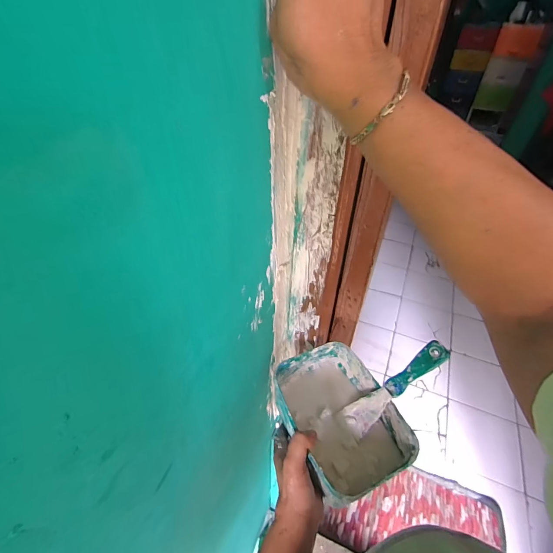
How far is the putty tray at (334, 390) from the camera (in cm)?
46.4
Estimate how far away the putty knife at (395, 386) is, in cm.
44.5
